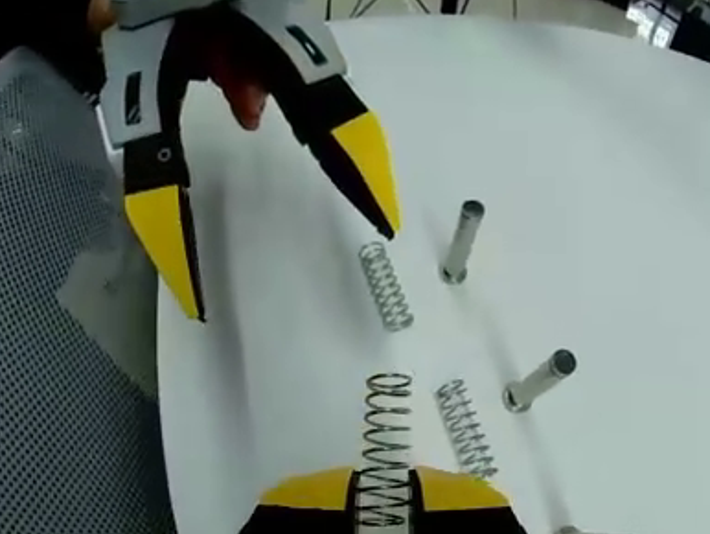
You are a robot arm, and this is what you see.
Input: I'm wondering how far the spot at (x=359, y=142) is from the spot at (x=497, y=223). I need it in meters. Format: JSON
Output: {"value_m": 0.145}
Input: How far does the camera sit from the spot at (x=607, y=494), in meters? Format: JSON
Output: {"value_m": 0.150}
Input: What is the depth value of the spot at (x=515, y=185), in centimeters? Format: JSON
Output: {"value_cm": 27.5}
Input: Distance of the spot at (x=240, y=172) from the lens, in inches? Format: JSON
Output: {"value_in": 11.5}
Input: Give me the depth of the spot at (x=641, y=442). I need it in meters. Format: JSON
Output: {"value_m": 0.163}
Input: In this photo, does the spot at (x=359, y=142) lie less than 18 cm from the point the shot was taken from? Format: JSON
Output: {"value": true}
